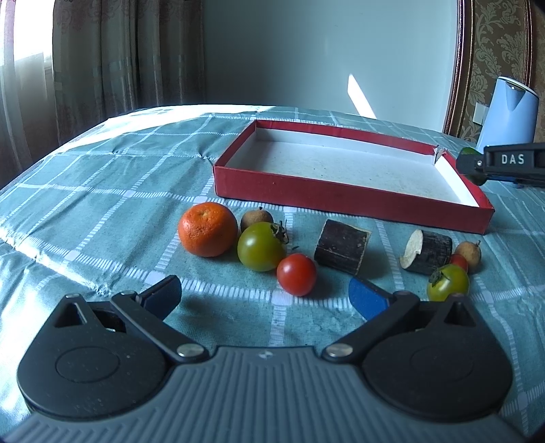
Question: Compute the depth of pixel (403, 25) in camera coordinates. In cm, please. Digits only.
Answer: 71.8

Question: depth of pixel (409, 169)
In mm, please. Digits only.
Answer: 332

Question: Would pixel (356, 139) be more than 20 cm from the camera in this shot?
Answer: Yes.

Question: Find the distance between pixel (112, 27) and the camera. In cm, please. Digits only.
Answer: 58.0

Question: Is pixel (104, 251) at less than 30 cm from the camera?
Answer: Yes.

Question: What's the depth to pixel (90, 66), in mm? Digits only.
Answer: 628

